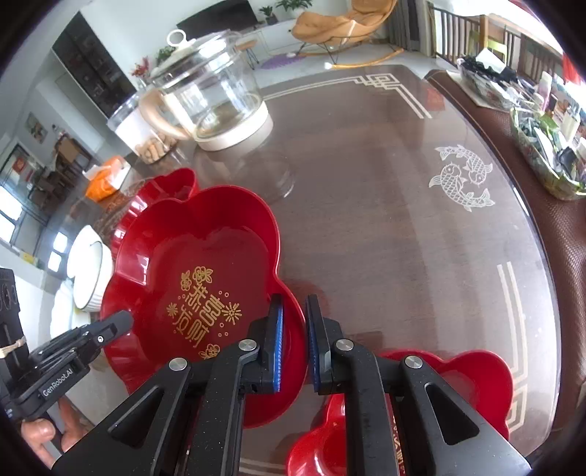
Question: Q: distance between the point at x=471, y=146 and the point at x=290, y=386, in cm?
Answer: 33.7cm

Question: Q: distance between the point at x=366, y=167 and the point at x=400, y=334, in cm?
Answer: 18.3cm

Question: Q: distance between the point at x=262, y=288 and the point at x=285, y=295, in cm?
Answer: 3.2cm

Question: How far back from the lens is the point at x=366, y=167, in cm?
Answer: 24.3cm

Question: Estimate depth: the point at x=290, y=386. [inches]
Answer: 3.7in

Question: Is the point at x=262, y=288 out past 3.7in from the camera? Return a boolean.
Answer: true

